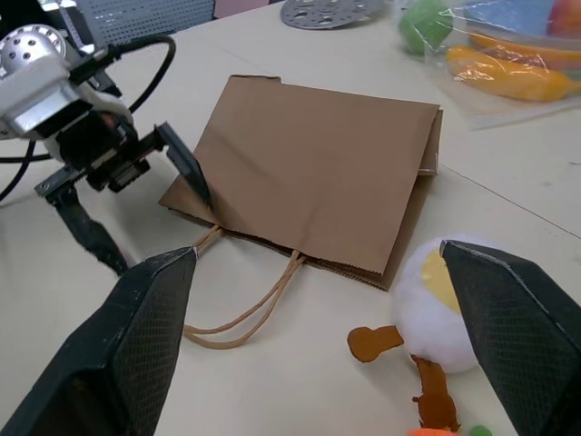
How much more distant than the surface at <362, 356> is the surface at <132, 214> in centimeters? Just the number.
13.2
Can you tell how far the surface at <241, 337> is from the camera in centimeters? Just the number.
23.2
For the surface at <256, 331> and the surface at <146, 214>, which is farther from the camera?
surface at <146, 214>
